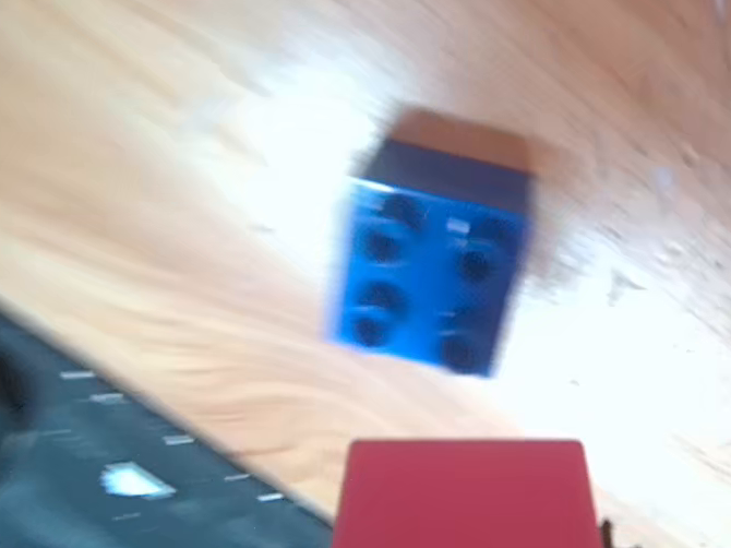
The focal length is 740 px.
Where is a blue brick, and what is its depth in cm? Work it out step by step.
Location: (442, 213)
Opposite edges: (350, 237), (515, 278)
Size in pixels = sqrt((515 - 350)^2 + (278 - 237)^2) = 170 px
Actual size: about 2.9 cm
Depth = focal length * actual size / size in pixels = 740 * 2.9 / 170 = 12.6 cm
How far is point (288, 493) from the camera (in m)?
0.17
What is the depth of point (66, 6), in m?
0.14
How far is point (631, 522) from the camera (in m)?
0.17
